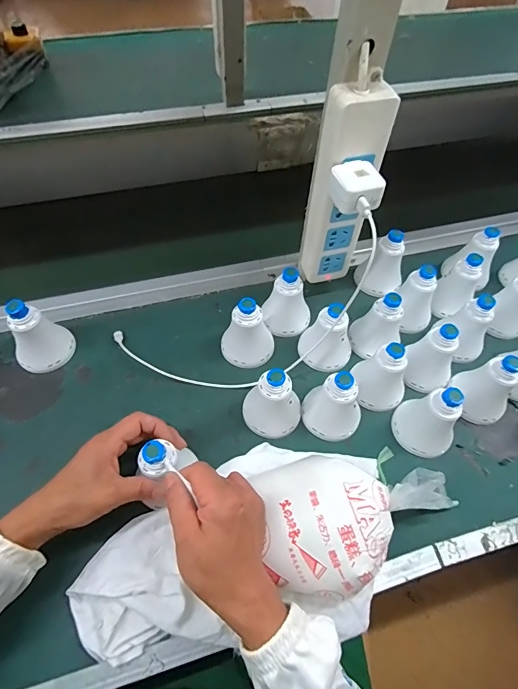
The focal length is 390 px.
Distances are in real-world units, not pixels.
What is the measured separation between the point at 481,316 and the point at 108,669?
1.638ft

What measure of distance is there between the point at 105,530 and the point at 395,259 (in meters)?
0.46

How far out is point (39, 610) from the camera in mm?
342

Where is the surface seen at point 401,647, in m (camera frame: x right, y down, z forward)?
(0.344, 0.735, 0.954)

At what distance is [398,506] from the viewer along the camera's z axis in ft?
1.15

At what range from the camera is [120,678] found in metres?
0.32

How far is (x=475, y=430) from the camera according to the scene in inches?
17.74

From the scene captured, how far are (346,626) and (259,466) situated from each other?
0.507ft

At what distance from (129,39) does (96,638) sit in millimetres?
1188

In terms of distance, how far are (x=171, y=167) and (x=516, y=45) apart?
121.3 centimetres

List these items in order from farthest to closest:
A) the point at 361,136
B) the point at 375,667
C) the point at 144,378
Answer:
the point at 375,667 → the point at 144,378 → the point at 361,136

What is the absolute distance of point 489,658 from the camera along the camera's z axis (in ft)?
3.14

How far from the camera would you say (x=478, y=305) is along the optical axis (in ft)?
1.49

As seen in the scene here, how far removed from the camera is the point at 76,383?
0.46m

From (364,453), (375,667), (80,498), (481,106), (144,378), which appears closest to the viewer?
(80,498)

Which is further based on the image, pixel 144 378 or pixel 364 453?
pixel 144 378

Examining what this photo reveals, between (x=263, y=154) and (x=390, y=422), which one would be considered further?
(x=263, y=154)

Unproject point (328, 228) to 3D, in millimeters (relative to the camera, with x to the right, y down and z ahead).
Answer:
(77, -129, 438)

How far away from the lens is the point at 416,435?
1.368ft

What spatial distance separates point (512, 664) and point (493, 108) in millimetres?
1272

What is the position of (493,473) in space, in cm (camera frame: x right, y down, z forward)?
(24.9, 13.8, 42.0)

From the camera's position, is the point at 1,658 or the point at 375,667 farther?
the point at 375,667

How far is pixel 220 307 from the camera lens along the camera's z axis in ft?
1.74
